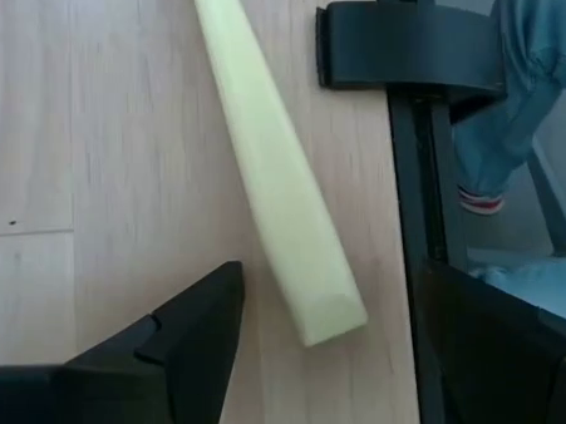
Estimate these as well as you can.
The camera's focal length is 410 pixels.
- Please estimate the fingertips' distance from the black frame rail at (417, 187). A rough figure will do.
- 0.04 meters
